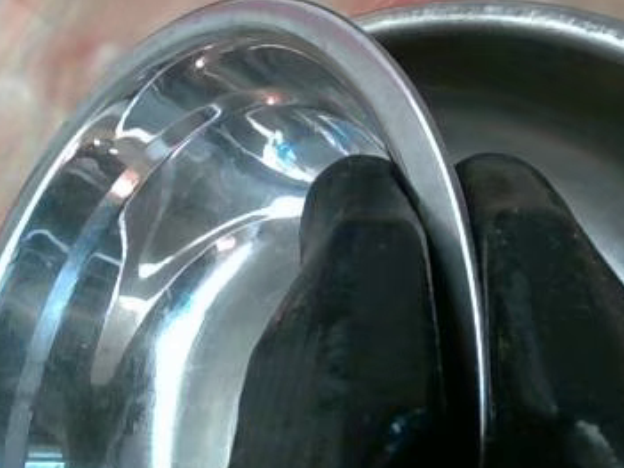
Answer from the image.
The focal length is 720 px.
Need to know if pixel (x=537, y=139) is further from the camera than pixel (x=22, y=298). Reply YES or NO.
NO.

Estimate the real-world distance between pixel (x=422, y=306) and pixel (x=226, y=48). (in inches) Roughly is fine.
3

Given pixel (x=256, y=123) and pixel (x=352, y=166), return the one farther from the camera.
pixel (x=256, y=123)

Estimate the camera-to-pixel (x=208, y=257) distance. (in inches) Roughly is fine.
7

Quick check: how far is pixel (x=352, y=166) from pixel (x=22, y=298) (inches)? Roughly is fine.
5

